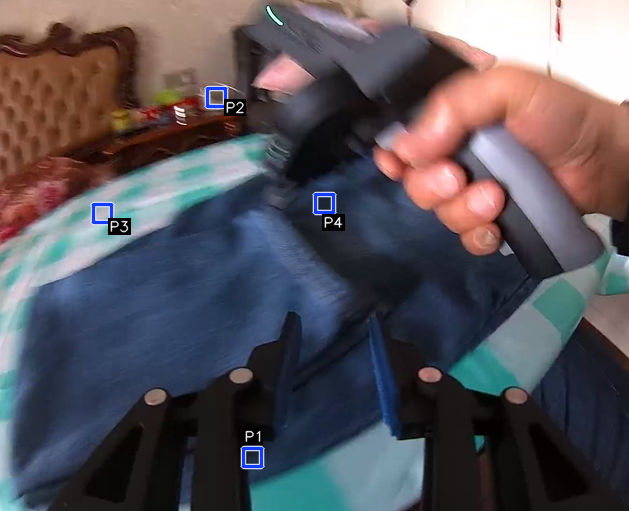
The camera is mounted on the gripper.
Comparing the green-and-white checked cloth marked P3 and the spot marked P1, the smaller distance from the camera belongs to the spot marked P1.
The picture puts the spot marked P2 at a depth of 113 cm.
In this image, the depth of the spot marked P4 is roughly 26 cm.
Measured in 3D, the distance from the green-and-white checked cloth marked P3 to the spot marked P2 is 102 cm.
